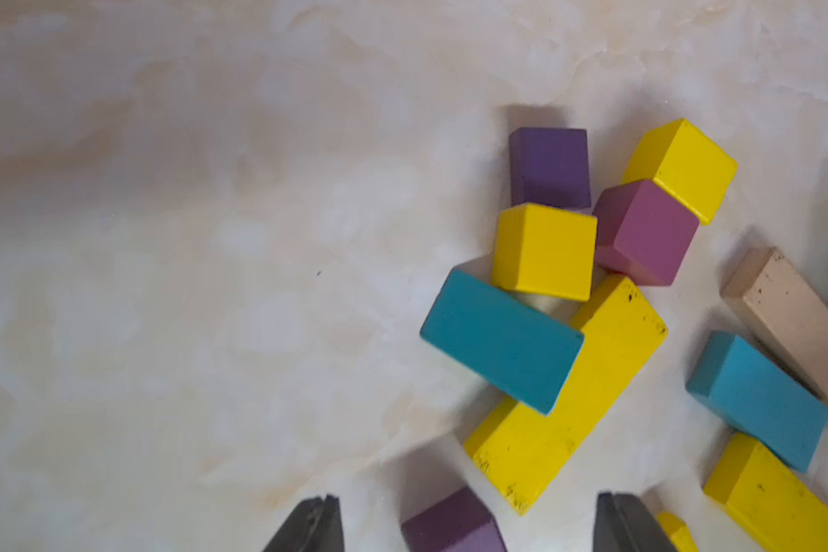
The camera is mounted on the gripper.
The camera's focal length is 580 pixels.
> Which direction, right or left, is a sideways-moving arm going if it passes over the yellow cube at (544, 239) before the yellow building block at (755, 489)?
Right
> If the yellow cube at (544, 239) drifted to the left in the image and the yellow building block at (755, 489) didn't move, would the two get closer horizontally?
No
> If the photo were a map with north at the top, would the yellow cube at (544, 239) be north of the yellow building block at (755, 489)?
Yes
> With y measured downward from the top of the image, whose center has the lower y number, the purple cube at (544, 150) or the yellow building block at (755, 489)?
The purple cube
